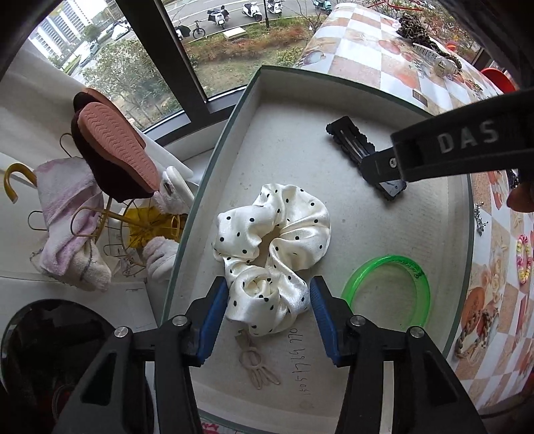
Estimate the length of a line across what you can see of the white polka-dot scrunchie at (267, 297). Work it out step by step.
Actual size ≈ 6.0 cm
Edges: (214, 250), (310, 266)
Size in pixels = √((310 − 214)² + (266 − 250)²) = 97 px
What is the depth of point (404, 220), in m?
0.143
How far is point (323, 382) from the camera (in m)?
0.125
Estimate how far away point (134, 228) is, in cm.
70.0
